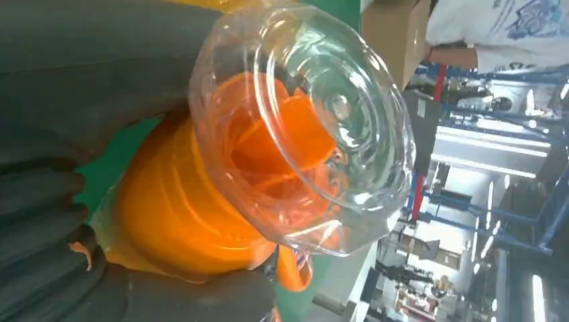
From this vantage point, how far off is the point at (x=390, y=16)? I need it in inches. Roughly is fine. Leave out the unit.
28
